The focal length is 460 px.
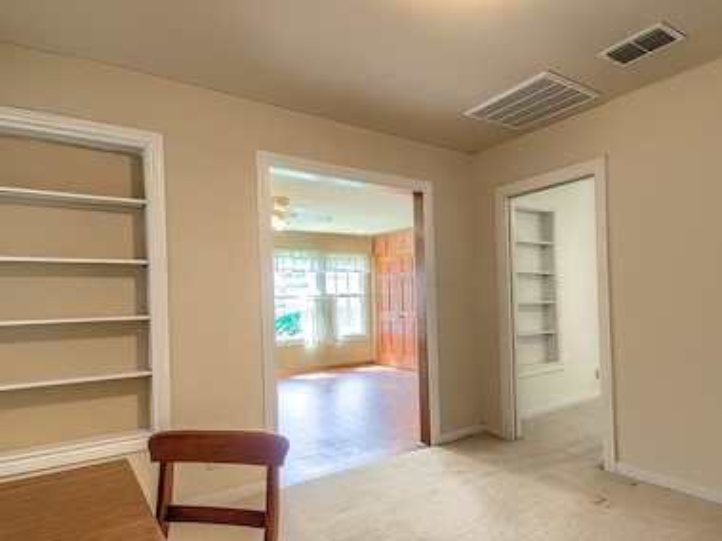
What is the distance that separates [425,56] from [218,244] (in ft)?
5.38

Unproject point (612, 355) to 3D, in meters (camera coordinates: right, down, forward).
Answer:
(1.71, 0.57, 2.83)

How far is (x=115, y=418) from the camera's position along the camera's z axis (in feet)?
8.96

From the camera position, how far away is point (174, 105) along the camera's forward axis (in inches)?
114

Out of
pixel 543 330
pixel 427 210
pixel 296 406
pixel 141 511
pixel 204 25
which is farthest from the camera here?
pixel 296 406

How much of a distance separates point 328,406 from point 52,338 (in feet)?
10.7

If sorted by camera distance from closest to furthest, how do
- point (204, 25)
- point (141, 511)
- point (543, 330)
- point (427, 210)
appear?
1. point (141, 511)
2. point (204, 25)
3. point (427, 210)
4. point (543, 330)

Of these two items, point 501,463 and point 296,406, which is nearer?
point 501,463

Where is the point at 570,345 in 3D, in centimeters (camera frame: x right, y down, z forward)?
(232, 83, 466)

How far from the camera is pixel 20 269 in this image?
259cm

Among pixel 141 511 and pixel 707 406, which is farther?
pixel 707 406

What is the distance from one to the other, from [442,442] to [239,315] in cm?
194

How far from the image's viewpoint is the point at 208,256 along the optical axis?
2915 millimetres

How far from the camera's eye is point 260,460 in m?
1.32

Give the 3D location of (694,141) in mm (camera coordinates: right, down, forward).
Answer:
(1949, -748, 2404)

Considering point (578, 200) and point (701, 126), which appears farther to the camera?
point (578, 200)

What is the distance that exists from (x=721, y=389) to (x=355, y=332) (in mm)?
6798

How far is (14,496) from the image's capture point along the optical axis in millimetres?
1376

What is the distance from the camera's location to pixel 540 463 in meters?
3.05

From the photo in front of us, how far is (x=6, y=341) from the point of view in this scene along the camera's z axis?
256cm

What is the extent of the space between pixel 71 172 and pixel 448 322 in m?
2.70

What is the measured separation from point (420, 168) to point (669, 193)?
1872 millimetres

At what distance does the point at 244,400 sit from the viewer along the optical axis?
294 cm
